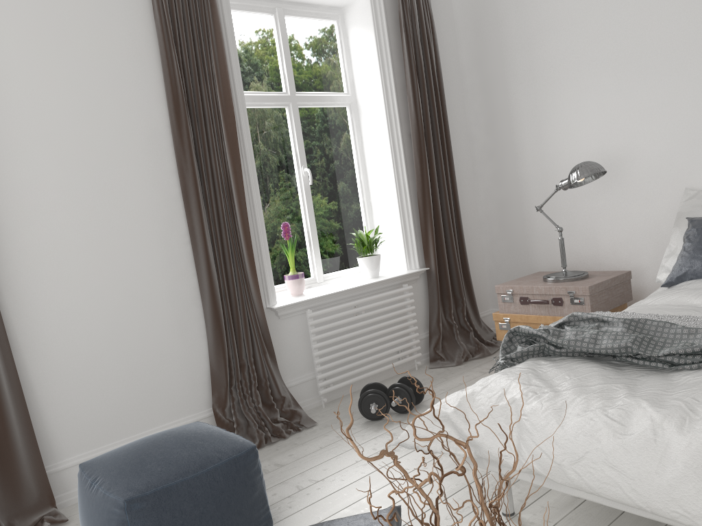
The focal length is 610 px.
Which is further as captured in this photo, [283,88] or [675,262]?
[283,88]

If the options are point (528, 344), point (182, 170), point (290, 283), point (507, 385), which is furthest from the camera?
point (290, 283)

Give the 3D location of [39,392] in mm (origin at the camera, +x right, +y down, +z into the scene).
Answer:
(-1427, 595, 2784)

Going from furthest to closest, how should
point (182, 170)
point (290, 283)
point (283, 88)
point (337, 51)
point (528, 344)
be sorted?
point (337, 51), point (283, 88), point (290, 283), point (182, 170), point (528, 344)

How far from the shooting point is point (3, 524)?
2497 millimetres

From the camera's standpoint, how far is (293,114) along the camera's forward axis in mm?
4095

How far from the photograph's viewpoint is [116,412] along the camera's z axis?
3.00 m

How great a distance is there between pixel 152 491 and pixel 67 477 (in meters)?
1.11

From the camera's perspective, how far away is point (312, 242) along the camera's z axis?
418 cm

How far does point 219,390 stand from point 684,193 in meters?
2.87

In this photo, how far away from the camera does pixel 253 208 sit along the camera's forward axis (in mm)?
3507

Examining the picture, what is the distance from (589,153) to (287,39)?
2.16 meters

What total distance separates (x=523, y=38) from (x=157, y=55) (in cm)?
252

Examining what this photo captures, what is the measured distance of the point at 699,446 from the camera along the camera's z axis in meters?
1.54

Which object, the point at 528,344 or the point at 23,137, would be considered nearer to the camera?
the point at 528,344

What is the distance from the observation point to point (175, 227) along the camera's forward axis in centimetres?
321

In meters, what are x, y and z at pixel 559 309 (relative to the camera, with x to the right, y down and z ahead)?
(1.23, 0.27, 3.59)

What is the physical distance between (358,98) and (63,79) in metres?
2.12

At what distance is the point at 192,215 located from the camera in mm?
3223

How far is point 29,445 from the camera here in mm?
2684

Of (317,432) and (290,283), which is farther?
(290,283)

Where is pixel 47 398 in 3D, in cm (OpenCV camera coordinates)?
(-140, 63, 280)

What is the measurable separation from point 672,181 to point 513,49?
145cm
